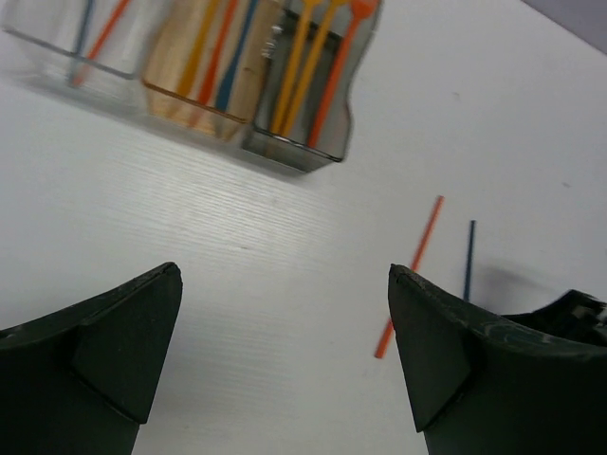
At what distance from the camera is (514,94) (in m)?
0.468

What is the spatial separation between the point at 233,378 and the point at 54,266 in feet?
0.557

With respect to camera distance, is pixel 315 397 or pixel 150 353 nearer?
pixel 150 353

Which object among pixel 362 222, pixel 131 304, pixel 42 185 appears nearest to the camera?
pixel 131 304

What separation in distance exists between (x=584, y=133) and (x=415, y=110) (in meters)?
0.288

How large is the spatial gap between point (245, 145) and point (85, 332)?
0.858ft

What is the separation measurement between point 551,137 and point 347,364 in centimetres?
40.4

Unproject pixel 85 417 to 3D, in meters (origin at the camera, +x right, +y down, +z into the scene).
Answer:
(-0.048, 0.042, 0.084)

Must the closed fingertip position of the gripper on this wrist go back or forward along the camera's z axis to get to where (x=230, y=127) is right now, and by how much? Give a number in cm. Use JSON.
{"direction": "forward", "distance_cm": 14.5}

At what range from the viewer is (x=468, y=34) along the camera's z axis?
0.447m

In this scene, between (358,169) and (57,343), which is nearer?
(57,343)

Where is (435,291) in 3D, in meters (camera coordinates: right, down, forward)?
(0.041, 0.018, 0.110)

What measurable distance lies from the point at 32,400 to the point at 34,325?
0.022m

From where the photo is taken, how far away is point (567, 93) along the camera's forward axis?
1.657ft

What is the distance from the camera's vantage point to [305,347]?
34.8cm

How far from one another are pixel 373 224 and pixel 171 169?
20.2cm

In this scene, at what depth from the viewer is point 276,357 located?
33.7cm

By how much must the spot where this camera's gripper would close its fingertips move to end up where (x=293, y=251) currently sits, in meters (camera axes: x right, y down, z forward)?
(0.003, 0.003, 0.200)

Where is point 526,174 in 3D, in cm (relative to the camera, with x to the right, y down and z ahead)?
(29.2, -7.1, 46.7)

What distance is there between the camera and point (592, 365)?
0.046 m

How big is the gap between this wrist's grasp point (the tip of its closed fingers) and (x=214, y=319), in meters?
0.192

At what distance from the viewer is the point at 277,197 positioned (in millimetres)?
348

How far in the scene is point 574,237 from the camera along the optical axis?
0.491 meters

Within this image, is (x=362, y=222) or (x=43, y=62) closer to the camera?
(x=43, y=62)

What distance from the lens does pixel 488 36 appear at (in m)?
0.459

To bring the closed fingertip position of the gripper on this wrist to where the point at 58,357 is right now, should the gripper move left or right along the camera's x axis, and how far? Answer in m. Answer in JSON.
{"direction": "left", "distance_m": 0.043}

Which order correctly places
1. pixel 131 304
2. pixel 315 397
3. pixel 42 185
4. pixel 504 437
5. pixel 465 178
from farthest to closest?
1. pixel 465 178
2. pixel 315 397
3. pixel 42 185
4. pixel 131 304
5. pixel 504 437
